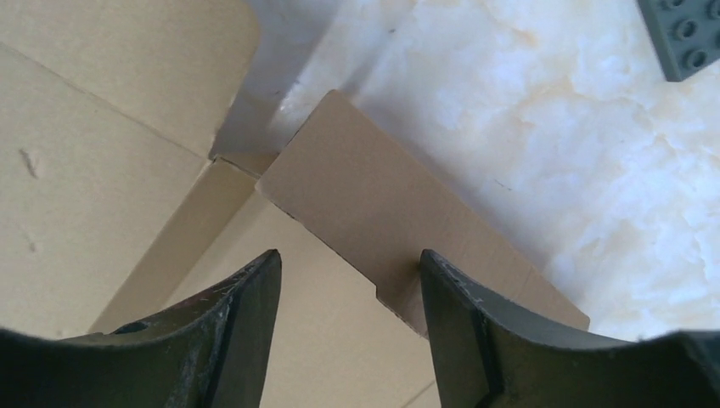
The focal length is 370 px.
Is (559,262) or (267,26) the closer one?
(267,26)

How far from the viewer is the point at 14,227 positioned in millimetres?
221

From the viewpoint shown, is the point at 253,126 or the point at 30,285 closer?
the point at 253,126

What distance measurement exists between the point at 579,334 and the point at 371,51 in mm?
161

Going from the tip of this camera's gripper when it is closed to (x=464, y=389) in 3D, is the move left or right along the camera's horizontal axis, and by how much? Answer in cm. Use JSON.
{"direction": "right", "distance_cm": 3.0}

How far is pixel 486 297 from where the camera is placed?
0.312ft

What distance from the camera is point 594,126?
0.20 metres

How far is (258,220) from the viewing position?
21.9cm

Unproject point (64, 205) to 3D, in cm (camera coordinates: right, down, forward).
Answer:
(-17.7, -0.1, 21.6)

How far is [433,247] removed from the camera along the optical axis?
0.519 ft

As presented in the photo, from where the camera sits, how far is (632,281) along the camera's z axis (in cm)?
23.5

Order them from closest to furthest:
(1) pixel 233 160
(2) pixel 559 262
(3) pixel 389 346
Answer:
1. (1) pixel 233 160
2. (2) pixel 559 262
3. (3) pixel 389 346

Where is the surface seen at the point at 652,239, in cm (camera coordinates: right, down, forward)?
(18.1, 2.0, 22.4)

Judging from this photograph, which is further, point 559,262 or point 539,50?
point 559,262

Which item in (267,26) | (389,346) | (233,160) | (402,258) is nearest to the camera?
(402,258)

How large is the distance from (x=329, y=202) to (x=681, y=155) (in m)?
0.21

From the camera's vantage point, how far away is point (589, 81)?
19.2 centimetres

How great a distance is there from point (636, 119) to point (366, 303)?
0.19 metres

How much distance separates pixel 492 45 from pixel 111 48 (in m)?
0.20

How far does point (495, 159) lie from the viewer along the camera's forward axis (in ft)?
0.68

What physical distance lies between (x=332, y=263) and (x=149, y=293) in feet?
0.40

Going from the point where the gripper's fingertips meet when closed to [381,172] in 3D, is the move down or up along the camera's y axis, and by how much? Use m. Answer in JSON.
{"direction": "up", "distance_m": 0.035}

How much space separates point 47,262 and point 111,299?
4.4cm

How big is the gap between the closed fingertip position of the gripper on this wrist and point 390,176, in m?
0.04

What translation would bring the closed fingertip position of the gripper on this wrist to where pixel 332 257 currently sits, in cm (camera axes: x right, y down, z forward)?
(-1.3, 1.1, 8.0)

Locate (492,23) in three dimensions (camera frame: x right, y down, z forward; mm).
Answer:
(67, -92, 183)

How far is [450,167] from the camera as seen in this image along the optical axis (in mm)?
209
